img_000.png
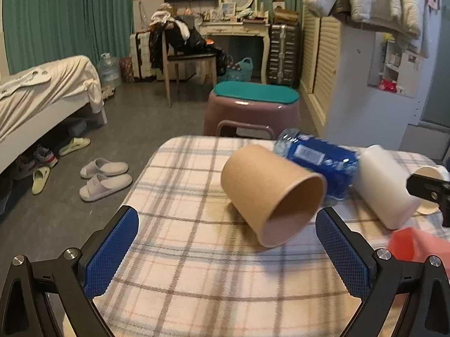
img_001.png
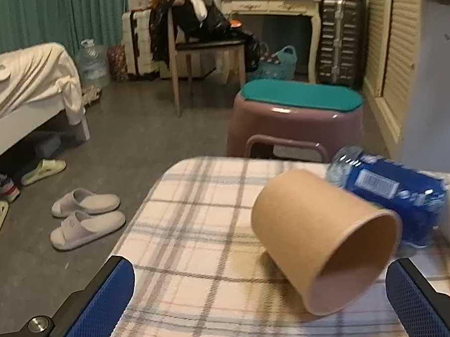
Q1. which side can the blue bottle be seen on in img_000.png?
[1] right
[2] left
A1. 1

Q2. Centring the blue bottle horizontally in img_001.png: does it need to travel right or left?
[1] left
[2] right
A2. 1

